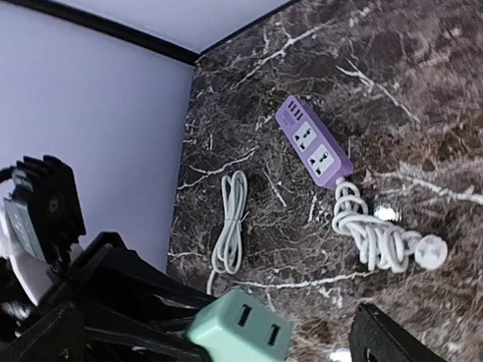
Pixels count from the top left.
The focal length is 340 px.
Please estimate how far the green plug adapter lies ahead of the gripper tips along its pointing axis.
=> Roughly 0.026m ahead of the tips.
What advance is still needed to bring the fingertips level with the purple power strip?
=> The purple power strip: 0.346m.
From the jaws, how far left or right is the purple power strip?
=> Estimate: 0.135m to the right.
To get my fingers lined up with the green plug adapter, which way and how far do I move sideways?
=> That's 0.012m to the right.
